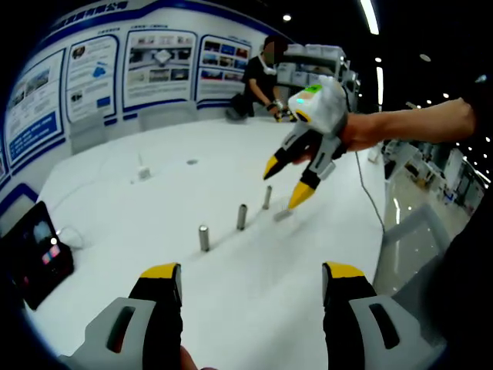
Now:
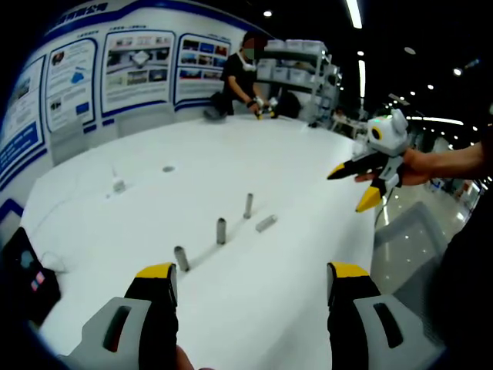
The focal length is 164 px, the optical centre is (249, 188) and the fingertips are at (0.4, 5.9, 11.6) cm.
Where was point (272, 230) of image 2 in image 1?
[288, 221]
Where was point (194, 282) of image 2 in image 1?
[213, 262]
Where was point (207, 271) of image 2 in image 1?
[225, 254]
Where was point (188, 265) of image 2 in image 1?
[208, 246]
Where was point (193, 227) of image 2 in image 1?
[215, 212]
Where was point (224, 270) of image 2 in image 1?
[242, 252]
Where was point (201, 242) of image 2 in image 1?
[222, 226]
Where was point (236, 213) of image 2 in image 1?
[255, 202]
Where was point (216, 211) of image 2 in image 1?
[236, 200]
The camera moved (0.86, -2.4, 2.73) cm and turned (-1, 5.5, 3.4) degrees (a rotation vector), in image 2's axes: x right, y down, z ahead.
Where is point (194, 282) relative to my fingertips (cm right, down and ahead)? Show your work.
Match in image 1: (213, 262)
Lens distortion: too large to triangulate
Depth by eye ≈ 20.9 cm
Right of the camera ≈ -8.3 cm
Down from the camera ≈ 14.2 cm
From the fingertips = (right, down, depth) − fingertips = (-8.3, 14.2, 20.9) − (0.4, 5.9, 11.6) = (-8.7, 8.3, 9.3) cm
Between the fingers? no
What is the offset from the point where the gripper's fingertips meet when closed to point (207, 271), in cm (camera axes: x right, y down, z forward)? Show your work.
Match in image 1: (225, 254)
Lens distortion: too large to triangulate
Depth by eye ≈ 22.9 cm
Right of the camera ≈ -6.5 cm
Down from the camera ≈ 13.1 cm
From the fingertips = (right, down, depth) − fingertips = (-6.5, 13.1, 22.9) − (0.4, 5.9, 11.6) = (-6.9, 7.2, 11.3) cm
Between the fingers? no
